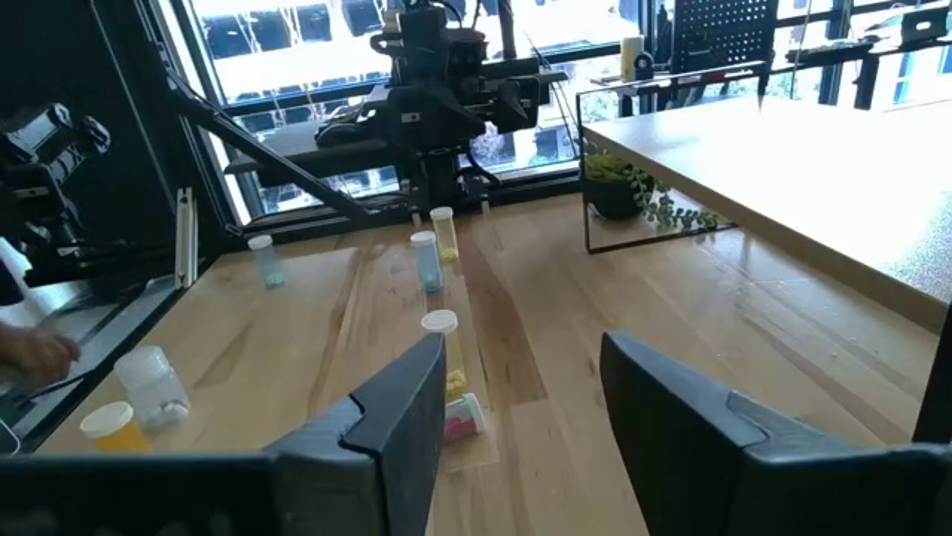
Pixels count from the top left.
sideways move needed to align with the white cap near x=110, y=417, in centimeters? 25.0 cm left.
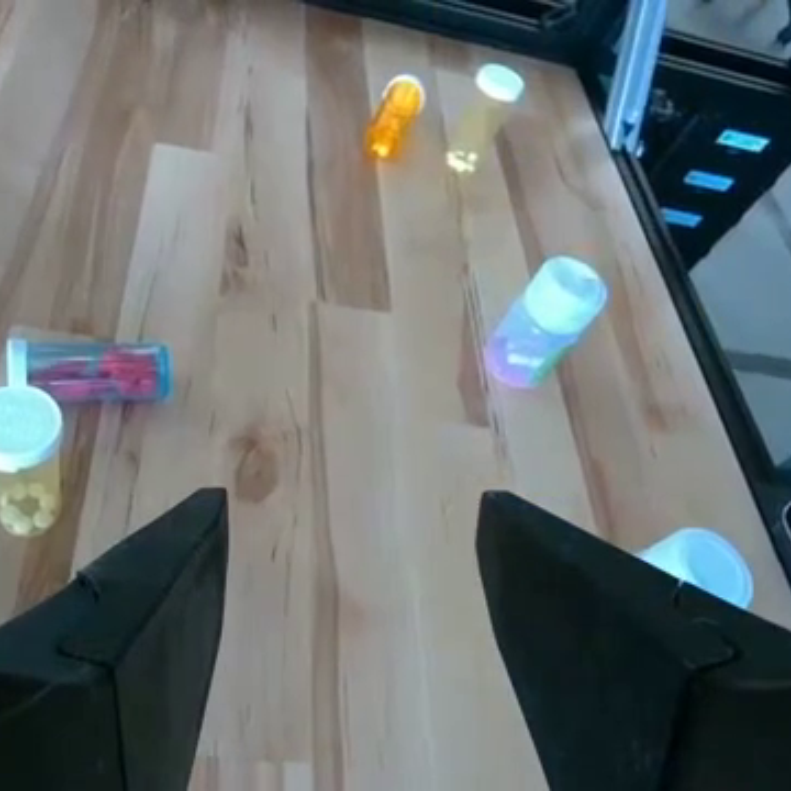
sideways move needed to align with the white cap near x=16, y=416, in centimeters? 9.7 cm left.
